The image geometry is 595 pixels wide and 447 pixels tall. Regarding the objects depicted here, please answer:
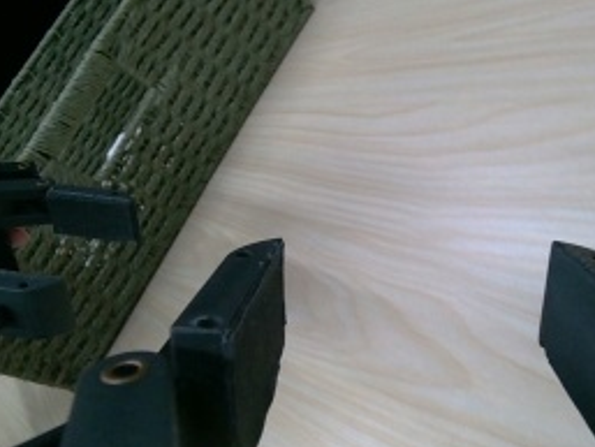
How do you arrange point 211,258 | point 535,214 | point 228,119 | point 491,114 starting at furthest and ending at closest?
point 228,119 > point 211,258 > point 491,114 > point 535,214

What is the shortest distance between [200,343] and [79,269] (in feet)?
1.170

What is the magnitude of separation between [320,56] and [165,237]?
0.626 ft

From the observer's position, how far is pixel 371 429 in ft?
0.700

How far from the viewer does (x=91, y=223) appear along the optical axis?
0.816 ft

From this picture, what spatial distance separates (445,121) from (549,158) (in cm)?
7.1

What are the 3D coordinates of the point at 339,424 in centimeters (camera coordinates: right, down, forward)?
(1.9, 9.2, 22.6)

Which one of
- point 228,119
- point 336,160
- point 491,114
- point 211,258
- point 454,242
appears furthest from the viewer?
point 228,119

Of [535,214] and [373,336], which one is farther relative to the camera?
[373,336]

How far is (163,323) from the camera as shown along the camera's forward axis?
37.5 centimetres

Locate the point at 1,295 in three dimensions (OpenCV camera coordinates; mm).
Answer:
(-99, 24, 183)

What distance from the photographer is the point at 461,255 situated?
22.2 centimetres

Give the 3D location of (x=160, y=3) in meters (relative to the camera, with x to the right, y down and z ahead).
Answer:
(-0.099, -0.162, 0.391)

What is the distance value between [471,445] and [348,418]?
0.062 metres

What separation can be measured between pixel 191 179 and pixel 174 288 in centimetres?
9.2

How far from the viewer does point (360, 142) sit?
1.033 ft

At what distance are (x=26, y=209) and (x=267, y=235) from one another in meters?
0.137

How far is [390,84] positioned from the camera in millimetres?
322

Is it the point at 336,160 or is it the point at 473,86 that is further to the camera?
the point at 336,160

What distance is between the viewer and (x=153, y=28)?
0.392m

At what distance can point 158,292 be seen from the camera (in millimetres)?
402

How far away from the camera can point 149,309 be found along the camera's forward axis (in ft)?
1.311

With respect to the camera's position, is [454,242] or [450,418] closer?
[450,418]
